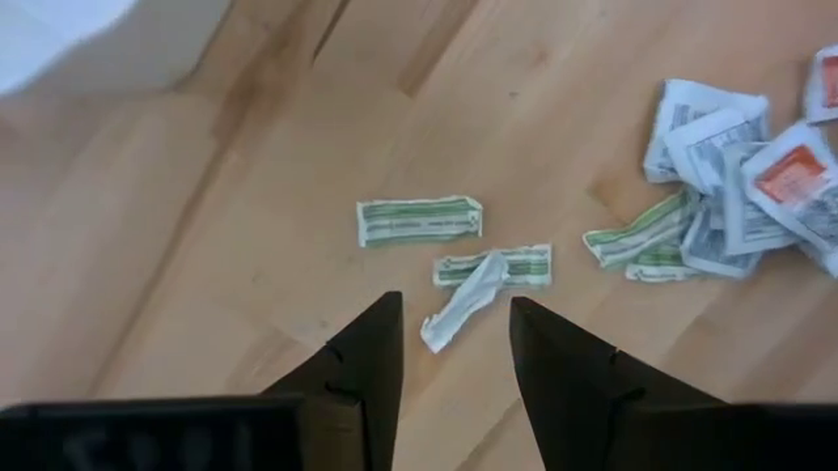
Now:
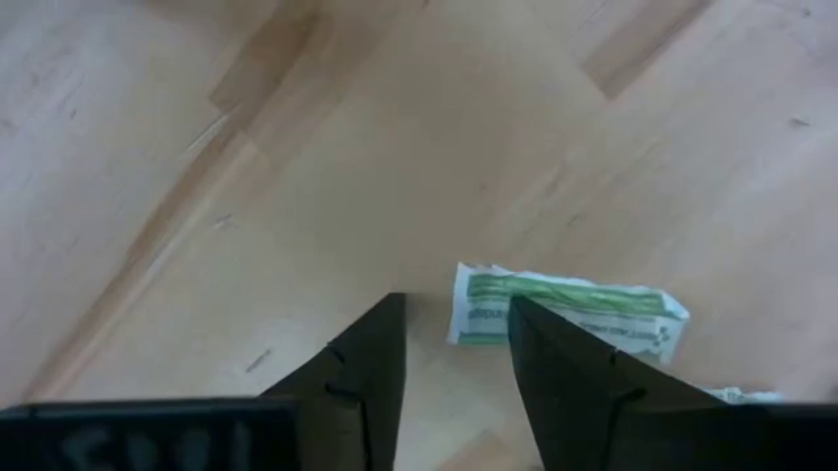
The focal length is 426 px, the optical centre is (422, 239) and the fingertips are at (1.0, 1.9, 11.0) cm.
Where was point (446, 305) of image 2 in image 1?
[354, 227]
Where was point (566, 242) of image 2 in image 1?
[410, 177]
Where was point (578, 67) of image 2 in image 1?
[393, 86]
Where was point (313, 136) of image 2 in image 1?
[266, 145]
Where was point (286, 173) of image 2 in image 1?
[255, 167]
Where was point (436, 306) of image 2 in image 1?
[349, 228]
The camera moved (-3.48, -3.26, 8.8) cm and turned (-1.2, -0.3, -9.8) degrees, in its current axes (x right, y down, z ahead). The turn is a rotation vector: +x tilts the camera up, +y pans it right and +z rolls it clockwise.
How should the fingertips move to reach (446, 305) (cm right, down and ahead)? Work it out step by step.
In image 1: (354, 227)
Lens distortion: small
Corrected for the turn = (354, 227) rotated by (1.2, 0.3, 9.8) degrees = (360, 207)
Parallax in y = 207 − 305 = -98 px
Pixels from centre = 207 − 239 = -32 px
Depth = (focal length × move down − pixels from centre × move ahead) ÷ parallax = (426 × (-3.26) − (-32) × 8.8) ÷ (-98) = (-1388.76 − (-281.6)) ÷ (-98) = -1107.16 ÷ (-98) = 11.3 cm
Right of the camera = (x − centre x) × depth ÷ focal length = (446 − 422) × 11.3 ÷ 426 = 0.6 cm
Down from the camera = (y − centre y) × depth ÷ focal length = (305 − 239) × 11.3 ÷ 426 = 1.8 cm
From the fingertips = (right, down, depth) − fingertips = (0.6, 1.8, 11.3) − (1.0, 1.9, 11.0) = (-0.4, -0.1, 0.3) cm
Would the fingertips close on that exact spot? yes
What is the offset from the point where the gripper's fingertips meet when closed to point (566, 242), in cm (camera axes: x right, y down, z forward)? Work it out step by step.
In image 1: (410, 177)
Lens distortion: small
Corrected for the turn = (410, 177) rotated by (1.2, 0.3, 9.8) degrees = (424, 167)
Parallax in x = 424 − 566 = -142 px
Pixels from centre = 424 − 422 = 2 px
Depth = (focal length × move right − pixels from centre × move ahead) ÷ parallax = (426 × (-3.48) − 2 × 8.8) ÷ (-142) = (-1482.48 − 17.6) ÷ (-142) = -1500.08 ÷ (-142) = 10.6 cm
Right of the camera = (x − centre x) × depth ÷ focal length = (566 − 422) × 10.6 ÷ 426 = 3.6 cm
Down from the camera = (y − centre y) × depth ÷ focal length = (242 − 239) × 10.6 ÷ 426 = 0.1 cm
From the fingertips = (right, down, depth) − fingertips = (3.6, 0.1, 10.6) − (1.0, 1.9, 11.0) = (2.6, -1.8, -0.4) cm
Would the fingertips close on that exact spot? no
